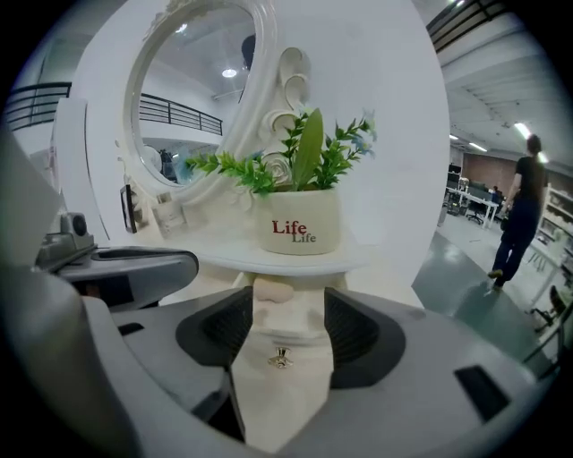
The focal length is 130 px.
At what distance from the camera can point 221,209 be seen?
0.946 feet

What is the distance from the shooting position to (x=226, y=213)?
0.290 m

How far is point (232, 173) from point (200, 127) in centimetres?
583.6

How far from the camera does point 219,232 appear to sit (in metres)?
0.268

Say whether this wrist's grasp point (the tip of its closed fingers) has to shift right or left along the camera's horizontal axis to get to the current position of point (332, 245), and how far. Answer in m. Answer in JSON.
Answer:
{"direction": "right", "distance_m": 0.063}

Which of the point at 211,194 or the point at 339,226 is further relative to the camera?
the point at 211,194

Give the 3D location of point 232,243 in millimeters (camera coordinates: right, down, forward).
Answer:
(-93, 29, 215)

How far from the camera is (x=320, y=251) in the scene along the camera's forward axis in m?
0.165

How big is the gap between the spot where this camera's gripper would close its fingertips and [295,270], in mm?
50

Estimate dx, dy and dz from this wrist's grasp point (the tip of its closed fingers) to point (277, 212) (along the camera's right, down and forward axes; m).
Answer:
(-0.006, -0.069, 0.046)

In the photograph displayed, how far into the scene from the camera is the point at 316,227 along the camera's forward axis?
5.96 inches

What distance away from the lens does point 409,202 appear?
25.7cm

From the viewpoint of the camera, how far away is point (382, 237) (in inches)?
11.70

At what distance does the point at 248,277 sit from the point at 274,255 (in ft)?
0.167

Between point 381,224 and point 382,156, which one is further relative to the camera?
point 381,224

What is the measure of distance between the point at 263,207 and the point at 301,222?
0.048 metres

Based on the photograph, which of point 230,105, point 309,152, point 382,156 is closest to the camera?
point 309,152

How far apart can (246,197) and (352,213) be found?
0.228m

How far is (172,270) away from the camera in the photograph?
0.255 feet

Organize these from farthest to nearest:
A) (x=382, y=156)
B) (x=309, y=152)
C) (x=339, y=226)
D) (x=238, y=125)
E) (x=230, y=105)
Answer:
(x=230, y=105), (x=382, y=156), (x=238, y=125), (x=339, y=226), (x=309, y=152)

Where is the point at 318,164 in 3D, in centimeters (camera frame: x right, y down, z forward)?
(3.5, -7.2, 14.6)

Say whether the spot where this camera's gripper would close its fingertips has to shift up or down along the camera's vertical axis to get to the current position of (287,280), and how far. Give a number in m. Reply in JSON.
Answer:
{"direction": "down", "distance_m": 0.029}

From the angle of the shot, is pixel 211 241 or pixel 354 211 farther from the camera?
pixel 354 211

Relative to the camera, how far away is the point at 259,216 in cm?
16.9

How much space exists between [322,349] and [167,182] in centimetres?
48.5

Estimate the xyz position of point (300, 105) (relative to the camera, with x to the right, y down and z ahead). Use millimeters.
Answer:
(21, -210, 188)

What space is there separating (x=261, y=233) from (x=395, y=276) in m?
0.276
